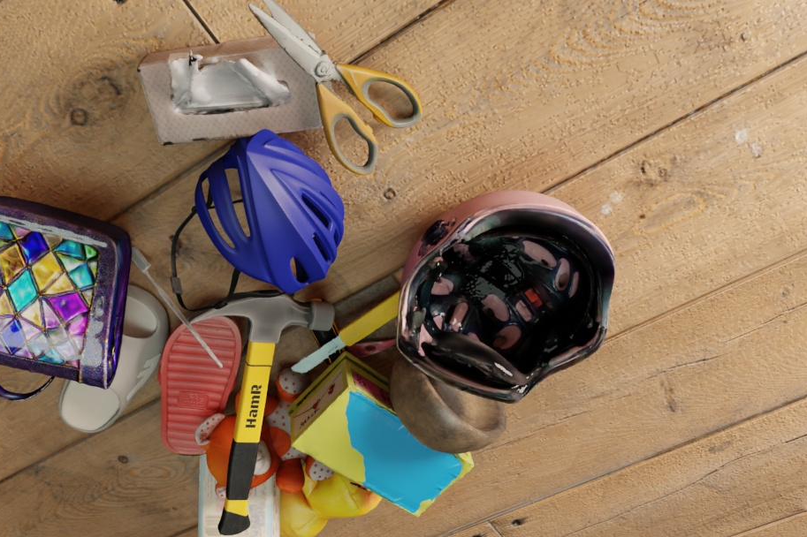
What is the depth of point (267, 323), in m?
1.018
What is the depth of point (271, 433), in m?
1.034
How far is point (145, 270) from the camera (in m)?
0.972
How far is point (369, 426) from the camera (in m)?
1.008
